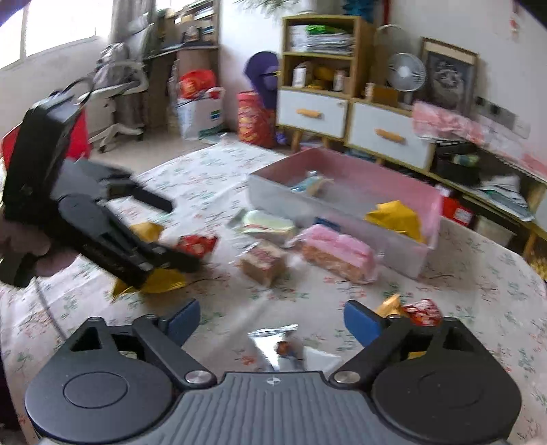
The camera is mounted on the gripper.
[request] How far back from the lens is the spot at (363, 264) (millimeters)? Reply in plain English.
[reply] The distance from the camera to the spot at (363, 264) is 242 mm.
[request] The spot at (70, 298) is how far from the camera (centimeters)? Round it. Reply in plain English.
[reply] The spot at (70, 298) has a depth from the camera of 21 cm.
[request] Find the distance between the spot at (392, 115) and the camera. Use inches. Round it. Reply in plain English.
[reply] From the viewpoint of this photo, the spot at (392, 115) is 34 in away.
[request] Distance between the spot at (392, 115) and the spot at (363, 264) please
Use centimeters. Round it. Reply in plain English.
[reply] distance from the spot at (392, 115) to the spot at (363, 264) is roughly 90 cm
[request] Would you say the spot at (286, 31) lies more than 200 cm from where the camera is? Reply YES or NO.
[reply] NO
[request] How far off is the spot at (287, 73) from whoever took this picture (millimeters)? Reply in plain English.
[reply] The estimated depth of the spot at (287, 73) from the camera is 1061 mm.
